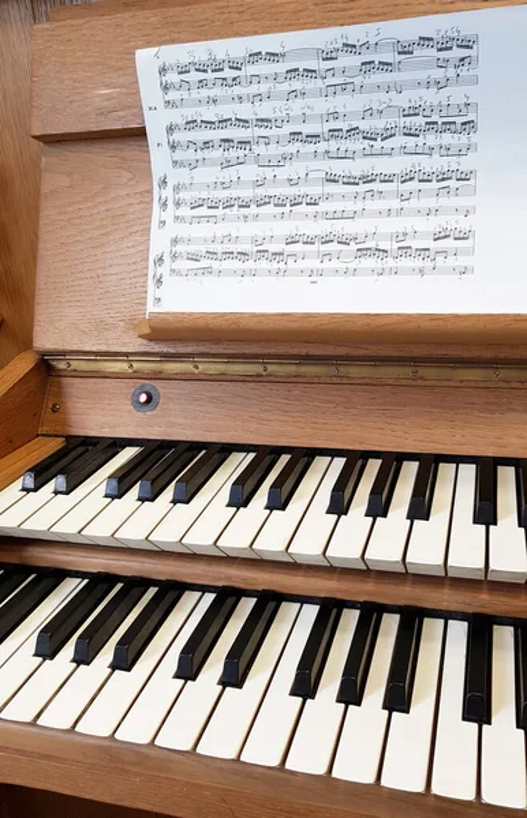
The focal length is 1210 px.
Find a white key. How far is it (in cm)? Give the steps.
Location: (453, 725)
Edges: (453, 620), (455, 796)
Size in the image = √((455 − 453)² + (796 − 620)²) = 176 px
Real size ≈ 10.3 cm
Distance from the camera = focal length × real size / size in the image = 1210 × 10.3 / 176 = 70.8 cm
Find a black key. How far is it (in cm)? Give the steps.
Location: (478, 671)
Edges: (477, 721), (481, 616)
Size in the image = √((481 − 477)² + (721 − 616)²) = 105 px
Real size ≈ 6.4 cm
Distance from the camera = focal length × real size / size in the image = 1210 × 6.4 / 105 = 73.8 cm
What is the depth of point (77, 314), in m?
0.95
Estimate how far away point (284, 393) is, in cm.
91.2
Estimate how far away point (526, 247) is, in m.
0.81
